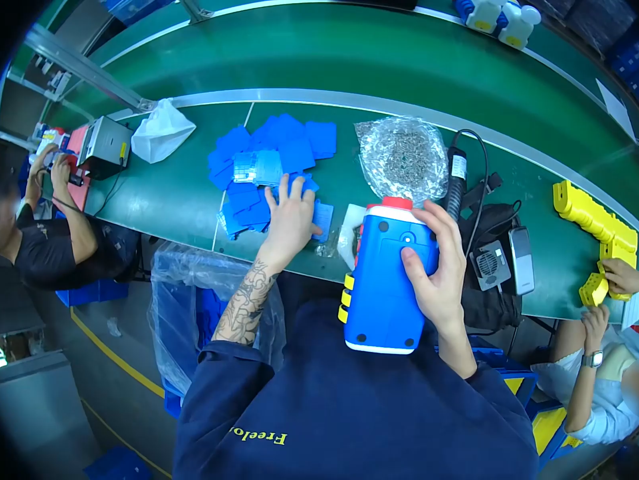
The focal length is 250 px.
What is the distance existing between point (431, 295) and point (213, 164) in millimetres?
482

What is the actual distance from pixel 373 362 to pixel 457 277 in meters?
0.167

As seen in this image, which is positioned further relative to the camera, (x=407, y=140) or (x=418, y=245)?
(x=407, y=140)

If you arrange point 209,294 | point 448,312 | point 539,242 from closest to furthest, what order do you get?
point 448,312, point 539,242, point 209,294

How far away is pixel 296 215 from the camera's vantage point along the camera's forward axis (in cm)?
37.2

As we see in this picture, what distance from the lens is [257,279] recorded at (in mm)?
344

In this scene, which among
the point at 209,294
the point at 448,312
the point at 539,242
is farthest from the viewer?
the point at 209,294

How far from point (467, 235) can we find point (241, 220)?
1.426ft

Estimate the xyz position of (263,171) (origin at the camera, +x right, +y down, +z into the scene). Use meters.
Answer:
(-0.107, -0.130, 0.449)

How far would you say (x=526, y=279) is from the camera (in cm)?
33.5

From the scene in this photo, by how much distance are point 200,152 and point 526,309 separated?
797mm

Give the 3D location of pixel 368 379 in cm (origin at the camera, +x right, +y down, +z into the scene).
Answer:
(6.1, 17.9, 27.5)

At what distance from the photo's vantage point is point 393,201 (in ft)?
1.089

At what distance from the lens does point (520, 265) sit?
342 millimetres

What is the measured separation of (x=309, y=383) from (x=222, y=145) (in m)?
0.481

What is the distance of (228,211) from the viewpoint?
470mm

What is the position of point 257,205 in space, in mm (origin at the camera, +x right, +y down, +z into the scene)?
(-119, -66, 458)

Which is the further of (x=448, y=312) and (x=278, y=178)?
(x=278, y=178)

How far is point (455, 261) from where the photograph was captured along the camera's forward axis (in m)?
0.241

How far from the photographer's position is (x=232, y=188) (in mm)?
459

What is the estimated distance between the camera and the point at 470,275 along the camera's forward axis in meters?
0.395

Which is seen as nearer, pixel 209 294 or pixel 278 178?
pixel 278 178

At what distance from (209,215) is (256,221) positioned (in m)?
0.114
